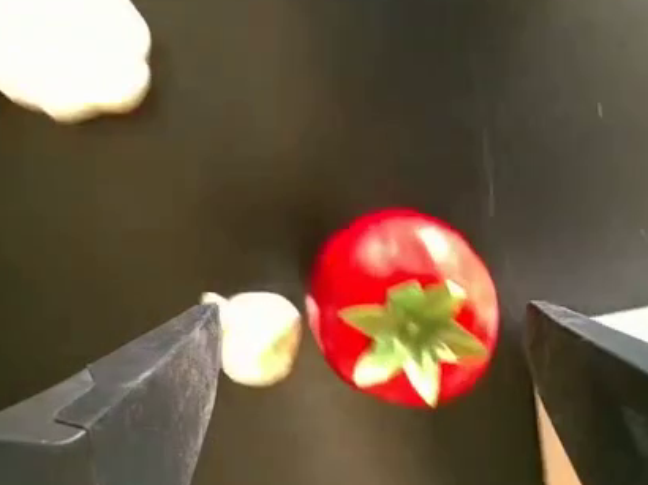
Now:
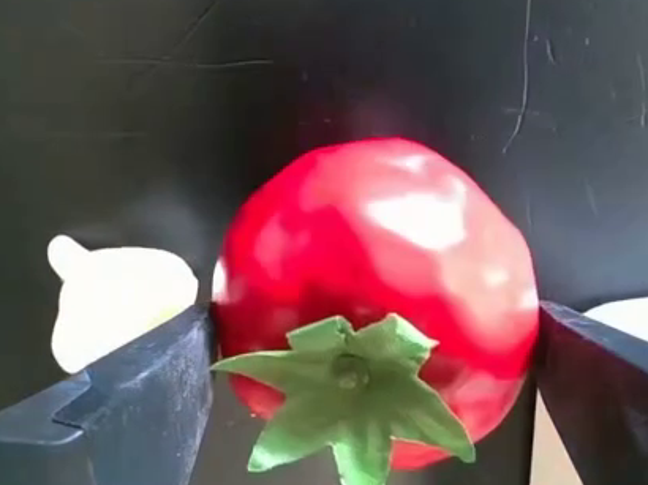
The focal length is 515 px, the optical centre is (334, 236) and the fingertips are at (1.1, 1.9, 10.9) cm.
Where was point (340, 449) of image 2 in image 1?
[408, 367]
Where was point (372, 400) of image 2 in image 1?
[419, 341]
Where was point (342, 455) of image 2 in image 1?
[409, 371]
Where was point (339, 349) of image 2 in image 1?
[406, 309]
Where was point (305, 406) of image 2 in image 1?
[385, 344]
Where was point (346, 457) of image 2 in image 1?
[412, 371]
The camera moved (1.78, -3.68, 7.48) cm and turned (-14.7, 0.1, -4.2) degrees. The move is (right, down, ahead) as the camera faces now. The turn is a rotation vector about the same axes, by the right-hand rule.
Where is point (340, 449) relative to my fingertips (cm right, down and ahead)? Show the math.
In image 1: (408, 367)
Lens distortion: small
Without the rotation = (408, 367) rotated by (14.7, -0.1, 4.2) degrees = (400, 237)
Shift in y = 237 - 449 = -212 px
Pixels from centre = 237 - 236 = 1 px
Depth = (focal length * move down - pixels from centre * move ahead) / shift = (515 * (-3.68) - 1 * 7.48) / (-212) = (-1895.2 - 7.48) / (-212) = -1902.68 / (-212) = 9.0 cm
Right of the camera = (x - centre x) * depth / focal length = (340 - 334) * 9.0 / 515 = 0.1 cm
Down from the camera = (y - centre y) * depth / focal length = (449 - 236) * 9.0 / 515 = 3.7 cm
From the fingertips = (right, down, depth) - fingertips = (0.1, 3.7, 9.0) - (1.1, 1.9, 10.9) = (-1.0, 1.8, -1.9) cm
Is that point where the fingertips would close? maybe
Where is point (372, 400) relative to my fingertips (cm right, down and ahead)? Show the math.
In image 1: (419, 341)
Lens distortion: small
Without the rotation = (419, 341) rotated by (14.7, -0.1, 4.2) degrees = (413, 213)
Shift in y = 213 - 400 = -187 px
Pixels from centre = 213 - 236 = -23 px
Depth = (focal length * move down - pixels from centre * move ahead) / shift = (515 * (-3.68) - (-23) * 7.48) / (-187) = (-1895.2 - (-172.04)) / (-187) = -1723.16 / (-187) = 9.2 cm
Right of the camera = (x - centre x) * depth / focal length = (372 - 334) * 9.2 / 515 = 0.7 cm
Down from the camera = (y - centre y) * depth / focal length = (400 - 236) * 9.2 / 515 = 2.9 cm
From the fingertips = (right, down, depth) - fingertips = (0.7, 2.9, 9.2) - (1.1, 1.9, 10.9) = (-0.4, 1.0, -1.7) cm
Is that point where the fingertips would close? yes
